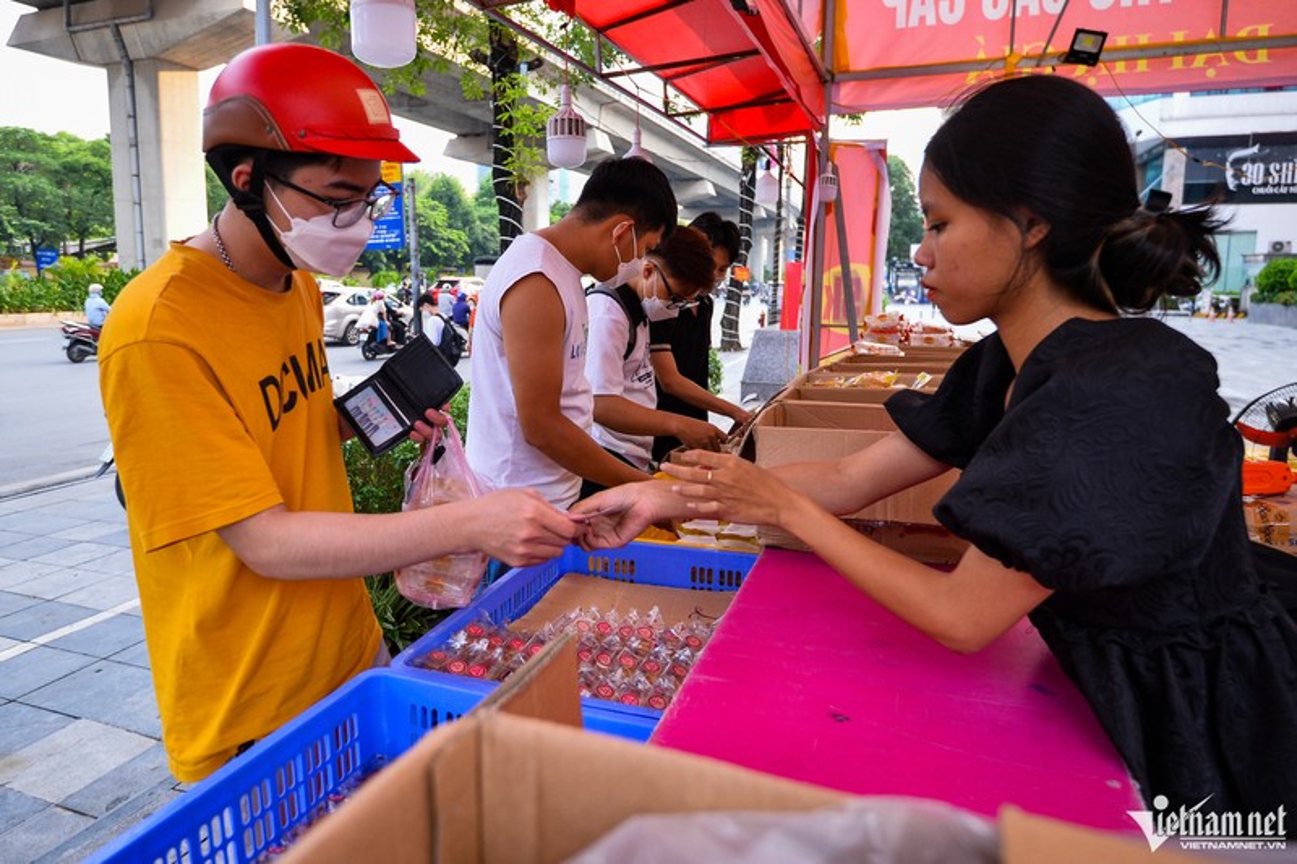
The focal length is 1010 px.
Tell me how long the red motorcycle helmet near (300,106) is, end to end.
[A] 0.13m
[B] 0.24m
[B] 0.24m
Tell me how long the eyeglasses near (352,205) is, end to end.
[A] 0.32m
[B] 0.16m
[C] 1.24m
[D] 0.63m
[B] 0.16m
